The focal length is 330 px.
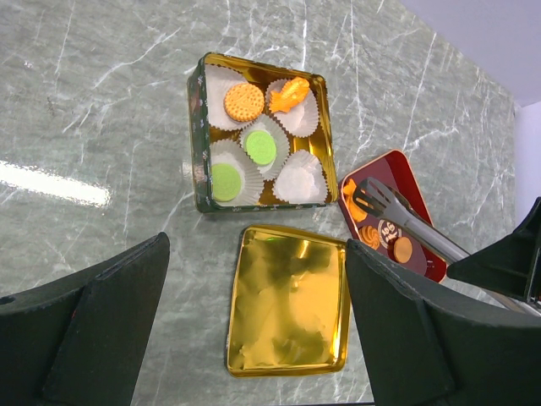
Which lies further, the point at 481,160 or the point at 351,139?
the point at 481,160

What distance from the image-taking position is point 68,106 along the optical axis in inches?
12.77

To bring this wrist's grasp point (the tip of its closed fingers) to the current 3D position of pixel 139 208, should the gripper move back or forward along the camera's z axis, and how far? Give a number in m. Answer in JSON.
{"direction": "forward", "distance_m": 0.198}

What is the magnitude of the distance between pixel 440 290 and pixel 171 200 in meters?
0.318

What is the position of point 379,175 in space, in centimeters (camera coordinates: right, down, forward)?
(18.0, -4.8, 53.8)

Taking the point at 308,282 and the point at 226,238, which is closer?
the point at 226,238

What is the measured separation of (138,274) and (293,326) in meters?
0.343

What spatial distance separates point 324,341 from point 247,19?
0.447 metres

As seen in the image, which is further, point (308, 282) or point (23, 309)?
point (308, 282)

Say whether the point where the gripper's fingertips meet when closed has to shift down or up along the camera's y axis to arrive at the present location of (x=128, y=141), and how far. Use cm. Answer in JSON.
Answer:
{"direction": "up", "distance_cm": 8.5}

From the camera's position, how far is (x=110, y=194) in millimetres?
335

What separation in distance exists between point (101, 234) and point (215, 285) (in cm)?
13.3

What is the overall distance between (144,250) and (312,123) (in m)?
0.363

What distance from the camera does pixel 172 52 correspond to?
38.7 cm

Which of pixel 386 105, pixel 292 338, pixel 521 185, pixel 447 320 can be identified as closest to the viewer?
pixel 447 320

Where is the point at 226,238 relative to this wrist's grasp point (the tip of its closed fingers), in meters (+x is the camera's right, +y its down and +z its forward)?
(-0.044, 0.022, 0.243)

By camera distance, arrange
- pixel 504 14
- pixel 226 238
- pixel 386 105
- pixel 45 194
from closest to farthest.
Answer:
pixel 45 194 < pixel 226 238 < pixel 386 105 < pixel 504 14

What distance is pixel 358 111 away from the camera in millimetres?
535

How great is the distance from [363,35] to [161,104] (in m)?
0.387

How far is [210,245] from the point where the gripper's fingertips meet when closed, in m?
0.242

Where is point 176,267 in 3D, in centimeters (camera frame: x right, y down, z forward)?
(-10.1, 6.8, 35.9)

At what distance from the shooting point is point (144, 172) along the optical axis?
0.354 metres

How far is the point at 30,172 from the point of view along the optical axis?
0.303 m

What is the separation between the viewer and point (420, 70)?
638 mm

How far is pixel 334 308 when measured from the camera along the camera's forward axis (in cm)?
45.8

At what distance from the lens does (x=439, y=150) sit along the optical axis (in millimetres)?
636

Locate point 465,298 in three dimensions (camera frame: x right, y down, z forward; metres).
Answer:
(0.050, 0.024, 0.083)
